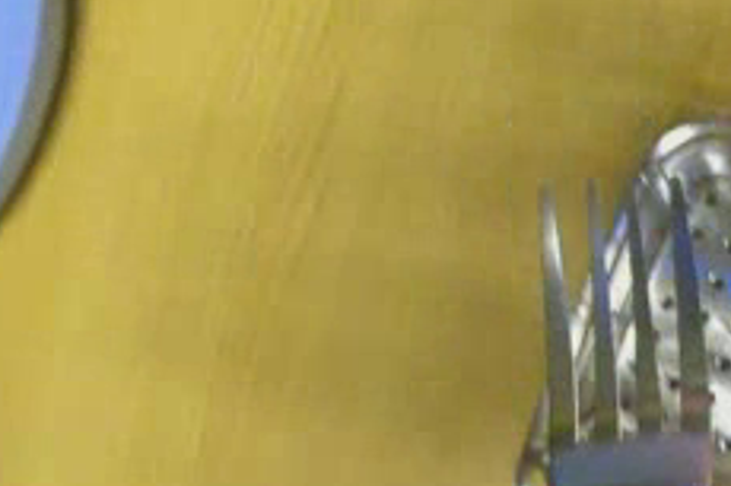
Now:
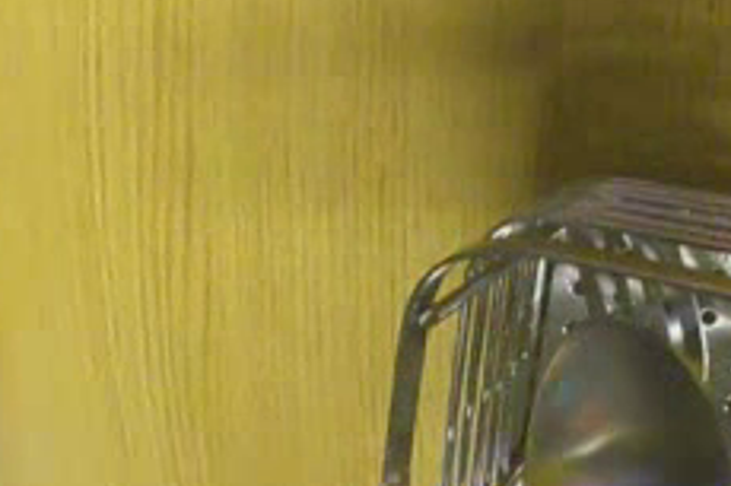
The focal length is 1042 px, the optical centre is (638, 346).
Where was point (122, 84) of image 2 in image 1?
[283, 39]
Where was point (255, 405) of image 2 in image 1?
[309, 353]
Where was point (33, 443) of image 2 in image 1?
[49, 361]
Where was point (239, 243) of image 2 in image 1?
[349, 198]
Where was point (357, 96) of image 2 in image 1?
[506, 90]
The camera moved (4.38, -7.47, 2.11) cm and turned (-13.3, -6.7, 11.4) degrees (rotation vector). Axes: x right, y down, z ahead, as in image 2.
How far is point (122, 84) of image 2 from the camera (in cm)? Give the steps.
Match in image 1: (283, 39)
Lens distortion: too large to triangulate
Estimated depth: about 27.2 cm
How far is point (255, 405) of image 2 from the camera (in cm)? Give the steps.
Match in image 1: (309, 353)
Lens distortion: too large to triangulate
Estimated depth: about 29.9 cm
